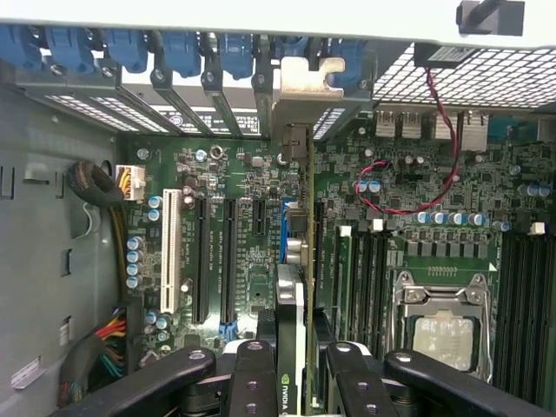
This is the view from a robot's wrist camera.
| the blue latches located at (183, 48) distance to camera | 0.122 m |
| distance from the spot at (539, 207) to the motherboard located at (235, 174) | 0.225 m |
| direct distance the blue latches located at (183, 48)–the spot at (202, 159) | 0.127 m |
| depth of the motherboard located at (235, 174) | 0.246 m |
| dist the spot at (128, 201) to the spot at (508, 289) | 0.286 m |
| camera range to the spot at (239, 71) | 0.130 m |
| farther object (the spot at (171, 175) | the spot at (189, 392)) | the spot at (171, 175) |
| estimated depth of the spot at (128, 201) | 0.243 m |
